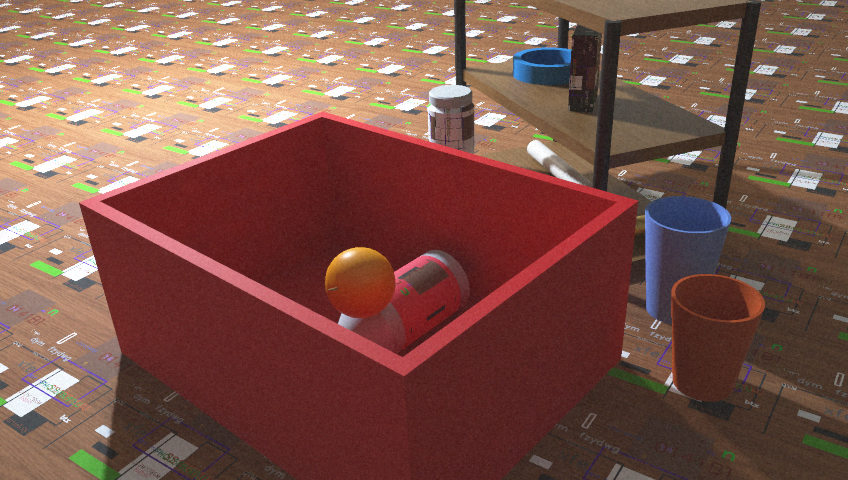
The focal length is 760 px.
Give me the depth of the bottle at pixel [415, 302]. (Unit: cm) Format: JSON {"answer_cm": 73.0}
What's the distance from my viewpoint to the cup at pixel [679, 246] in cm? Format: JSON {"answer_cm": 72.9}
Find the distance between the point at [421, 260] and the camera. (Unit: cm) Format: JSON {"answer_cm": 77.6}
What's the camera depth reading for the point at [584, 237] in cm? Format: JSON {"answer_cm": 60.1}
